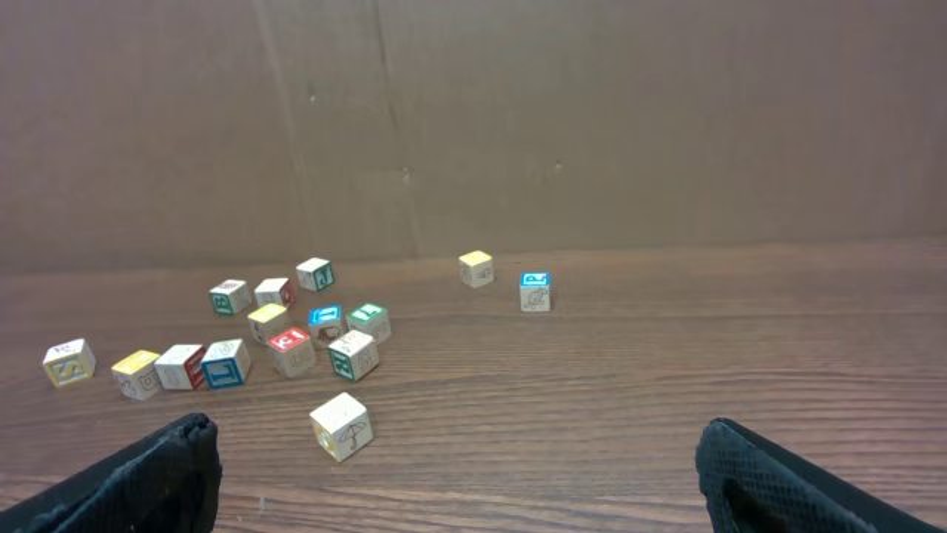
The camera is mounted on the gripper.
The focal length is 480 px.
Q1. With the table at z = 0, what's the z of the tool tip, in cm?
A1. 18.6 centimetres

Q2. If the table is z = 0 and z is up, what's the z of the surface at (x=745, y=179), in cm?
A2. 7.8 centimetres

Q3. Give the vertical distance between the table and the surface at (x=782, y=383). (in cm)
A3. 0.0 centimetres

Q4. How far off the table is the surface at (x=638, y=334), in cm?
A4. 0.0 centimetres

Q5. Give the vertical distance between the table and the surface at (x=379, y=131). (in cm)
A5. 17.1 centimetres

